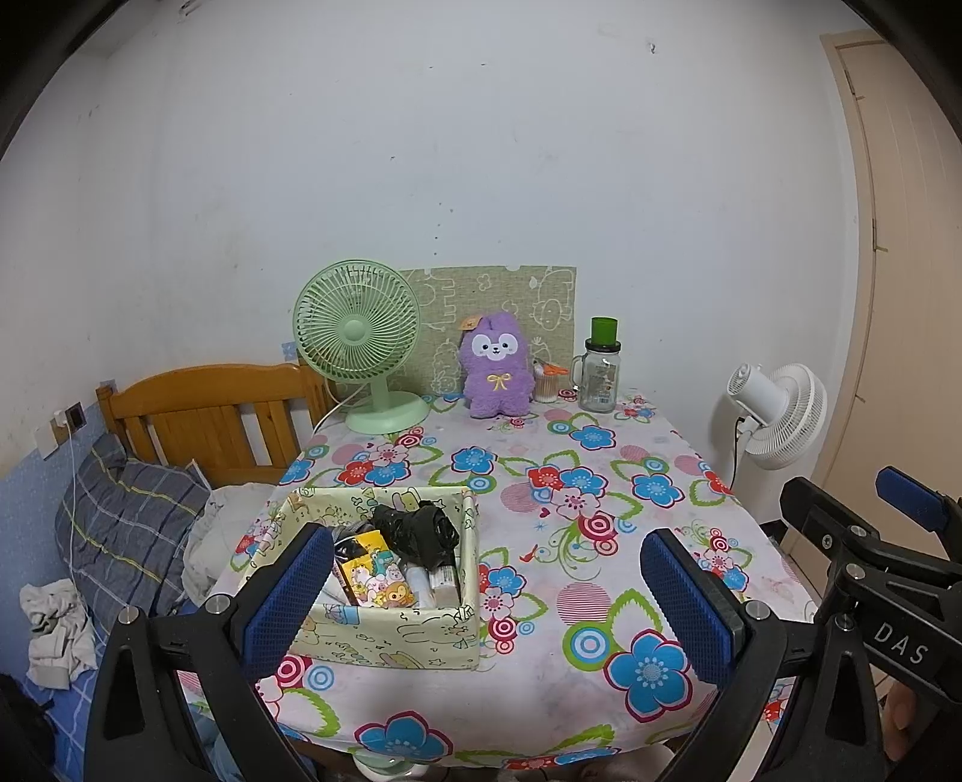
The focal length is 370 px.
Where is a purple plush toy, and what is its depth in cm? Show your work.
Pixel: (496, 373)
Opposite edges: (465, 369), (528, 361)
Size in the image = √((528 - 465)² + (369 - 361)²) = 64 px
Real size ≈ 12.5 cm
Depth = focal length × real size / size in the image = 370 × 12.5 / 64 = 72.3 cm
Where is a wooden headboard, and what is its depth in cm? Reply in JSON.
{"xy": [205, 415], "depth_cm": 80.7}
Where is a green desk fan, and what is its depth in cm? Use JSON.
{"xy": [361, 343], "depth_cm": 56.4}
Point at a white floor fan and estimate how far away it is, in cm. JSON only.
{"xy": [776, 415], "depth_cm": 70.0}
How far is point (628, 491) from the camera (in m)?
0.495
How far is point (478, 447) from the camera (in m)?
0.629
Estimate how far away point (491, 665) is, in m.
0.277
